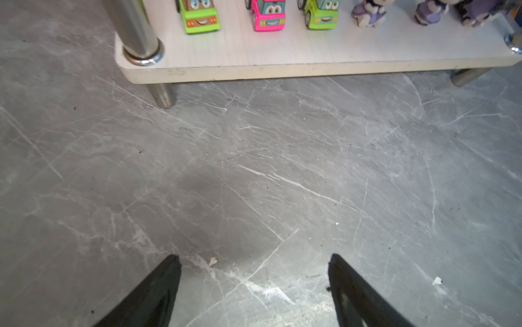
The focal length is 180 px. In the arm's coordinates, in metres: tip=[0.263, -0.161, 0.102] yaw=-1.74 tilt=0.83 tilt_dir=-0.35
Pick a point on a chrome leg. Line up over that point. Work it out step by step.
Chrome leg: at (144, 50)
Spot straight below the gripper: (237, 248)
Offset right in the picture ≈ -0.083 m
Offset up in the picture ≈ 0.137 m
Picture right, in the arm's axes = (cos(yaw), sin(yaw)) = (cos(-1.74), sin(-1.74)) = (-0.168, -0.986)
Picture up, in the arm's axes = (-sin(yaw), cos(yaw)) = (0.986, -0.168)
Move = offset right × picture right + offset up × picture up = -0.083 × (-0.168, -0.986) + 0.137 × (0.986, -0.168) = (0.149, 0.059) m
Target = tip + move = (0.263, -0.161) + (0.149, 0.059) = (0.412, -0.102) m
Distance to move = √(0.149² + 0.059²) = 0.160 m
Lined up before moving (within 0.02 m)? 0.160 ≥ 0.02, so no
